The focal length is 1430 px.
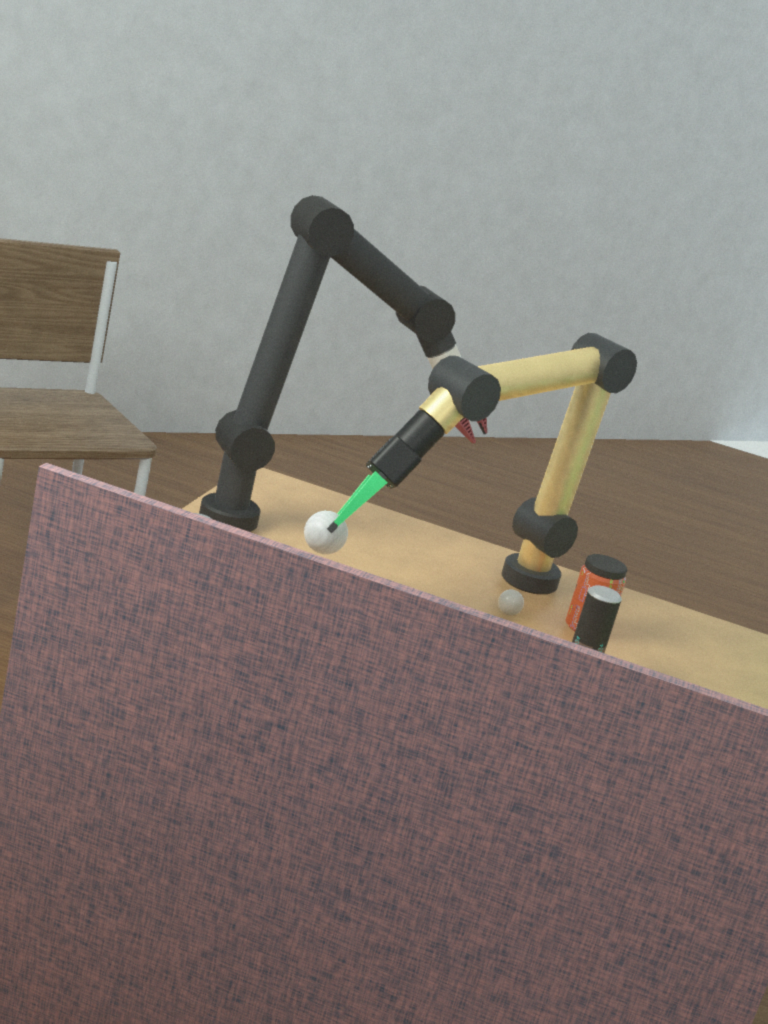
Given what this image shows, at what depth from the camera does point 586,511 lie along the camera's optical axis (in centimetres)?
531.2

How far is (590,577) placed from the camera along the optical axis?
2.307 meters

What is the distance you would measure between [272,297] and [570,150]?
1.357 metres

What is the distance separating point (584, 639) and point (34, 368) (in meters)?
2.960

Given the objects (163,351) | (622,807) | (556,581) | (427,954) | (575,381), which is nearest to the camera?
(622,807)

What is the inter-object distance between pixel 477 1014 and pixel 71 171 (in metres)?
3.260

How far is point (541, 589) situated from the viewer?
245.2 cm

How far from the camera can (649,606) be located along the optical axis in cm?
252.7

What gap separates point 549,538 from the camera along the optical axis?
95.14 inches

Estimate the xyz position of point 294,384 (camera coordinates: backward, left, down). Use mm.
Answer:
(-5261, 330, -470)

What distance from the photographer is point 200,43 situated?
4.509 metres

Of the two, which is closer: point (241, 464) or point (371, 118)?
point (241, 464)

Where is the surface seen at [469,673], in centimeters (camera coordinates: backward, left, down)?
(-179.6, -10.8, 20.3)

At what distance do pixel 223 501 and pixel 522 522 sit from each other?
0.512 m

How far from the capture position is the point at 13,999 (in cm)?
217.1

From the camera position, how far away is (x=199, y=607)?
1882 mm

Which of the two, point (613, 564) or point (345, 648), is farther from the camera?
point (613, 564)
